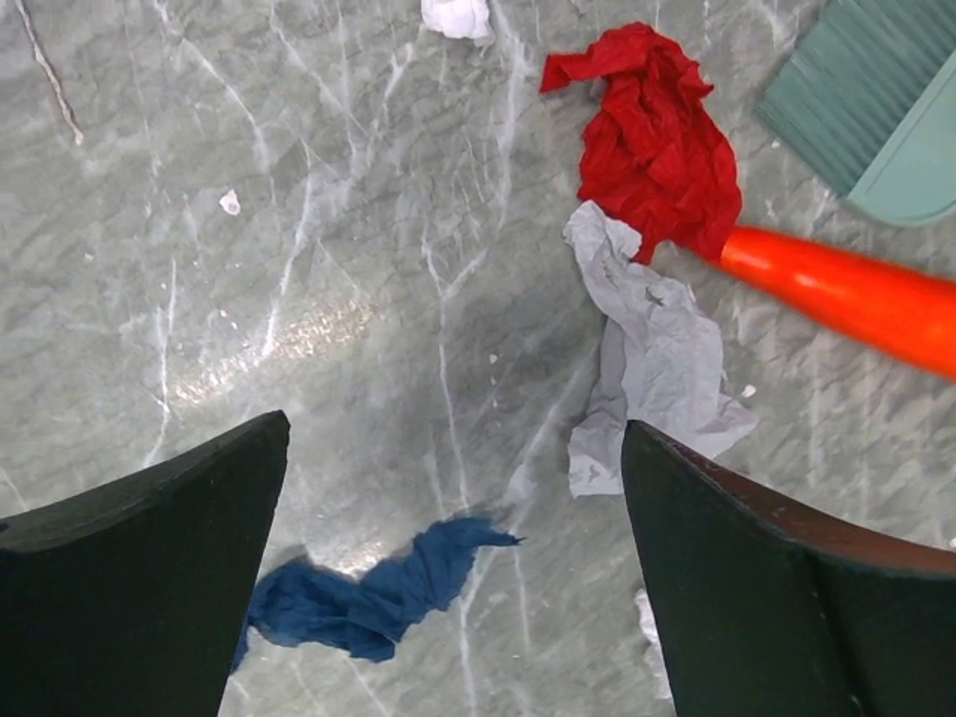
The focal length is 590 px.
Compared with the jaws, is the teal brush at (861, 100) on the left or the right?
Right

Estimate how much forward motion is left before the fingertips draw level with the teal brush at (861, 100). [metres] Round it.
0.20 metres

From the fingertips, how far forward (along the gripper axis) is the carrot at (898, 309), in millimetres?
106 millimetres

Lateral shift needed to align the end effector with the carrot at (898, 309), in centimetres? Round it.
Right 20 centimetres

